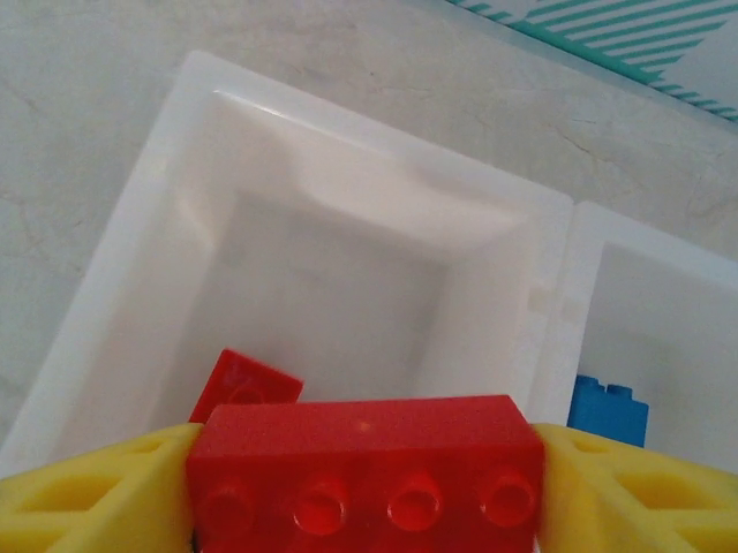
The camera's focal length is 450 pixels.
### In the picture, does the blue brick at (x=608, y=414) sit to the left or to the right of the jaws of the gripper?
Right.

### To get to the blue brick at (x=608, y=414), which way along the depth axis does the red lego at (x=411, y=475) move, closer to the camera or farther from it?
Farther.

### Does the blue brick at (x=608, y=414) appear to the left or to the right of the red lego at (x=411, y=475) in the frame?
Right.

